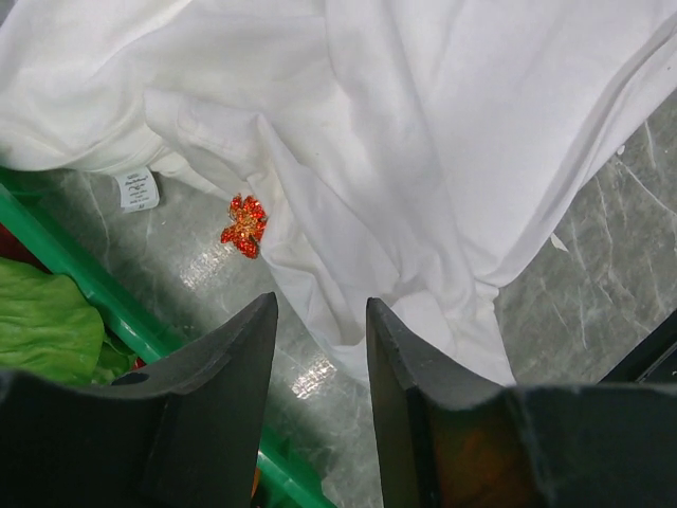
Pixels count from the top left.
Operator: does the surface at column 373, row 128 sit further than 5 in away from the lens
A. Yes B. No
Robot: A.
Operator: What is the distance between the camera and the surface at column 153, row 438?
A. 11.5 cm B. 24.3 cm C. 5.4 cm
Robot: C.
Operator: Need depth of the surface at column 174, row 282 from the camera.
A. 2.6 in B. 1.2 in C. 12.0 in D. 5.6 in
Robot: C.
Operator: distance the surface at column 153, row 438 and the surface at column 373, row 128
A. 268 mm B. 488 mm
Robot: A.
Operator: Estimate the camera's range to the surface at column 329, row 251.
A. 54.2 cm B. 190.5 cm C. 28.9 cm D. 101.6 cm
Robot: C.
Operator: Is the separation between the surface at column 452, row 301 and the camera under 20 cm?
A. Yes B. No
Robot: B.
